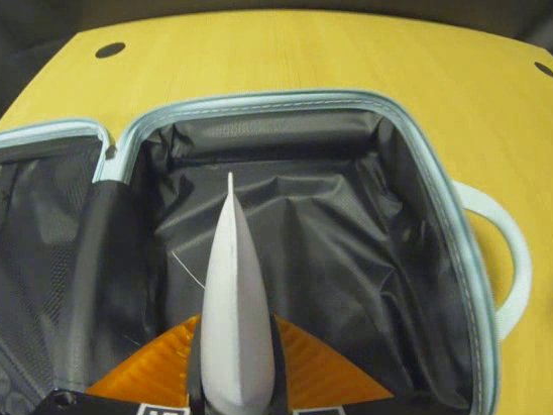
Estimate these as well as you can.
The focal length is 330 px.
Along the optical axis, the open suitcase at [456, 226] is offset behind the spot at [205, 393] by 0.09 meters.
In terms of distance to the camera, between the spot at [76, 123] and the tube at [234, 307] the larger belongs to the spot at [76, 123].
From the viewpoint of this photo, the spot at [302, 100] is 0.24 meters away.
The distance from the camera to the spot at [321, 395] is 0.08 meters.
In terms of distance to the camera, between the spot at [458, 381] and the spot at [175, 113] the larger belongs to the spot at [175, 113].
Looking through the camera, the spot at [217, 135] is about 0.25 meters away.
